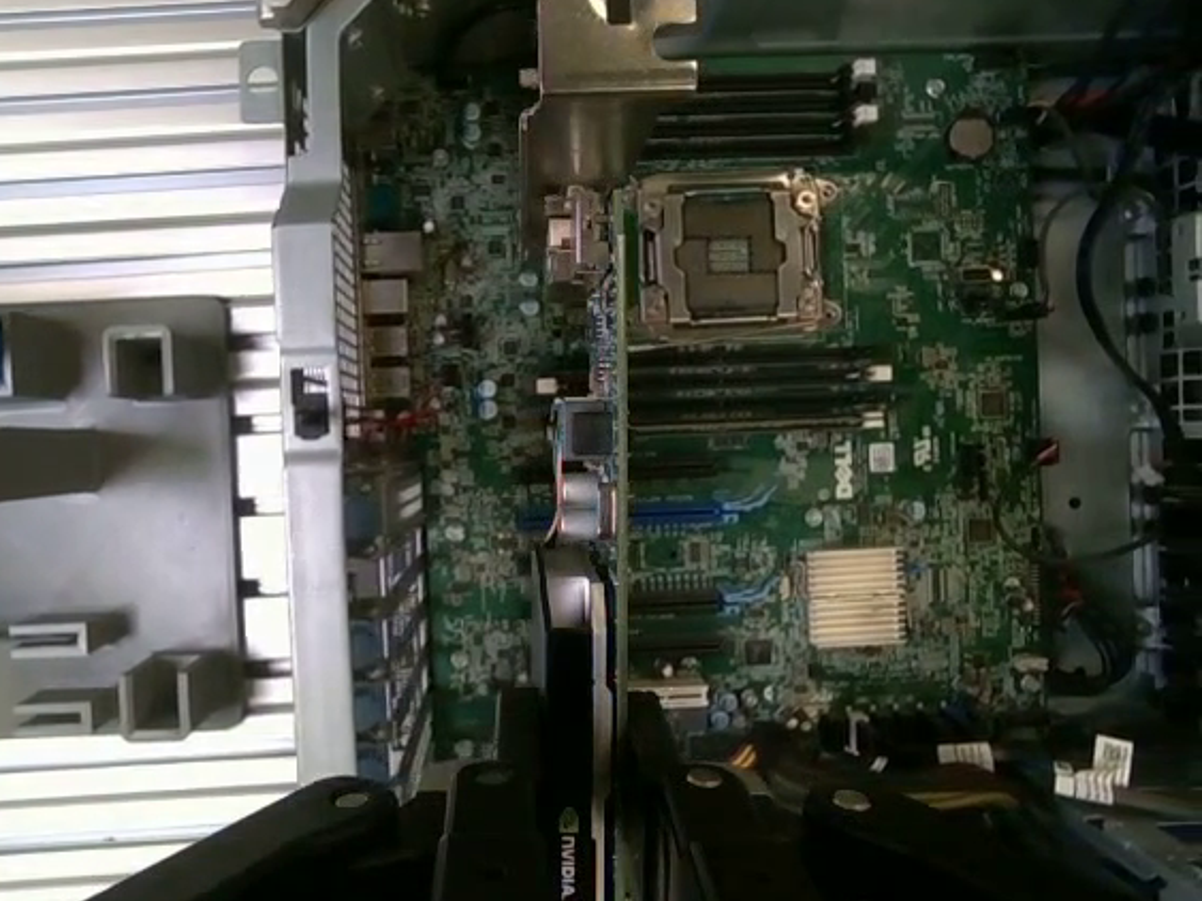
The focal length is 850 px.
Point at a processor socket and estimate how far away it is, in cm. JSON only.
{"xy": [729, 240], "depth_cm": 38.1}
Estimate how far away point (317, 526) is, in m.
0.23
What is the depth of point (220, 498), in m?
0.40
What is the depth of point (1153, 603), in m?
0.38
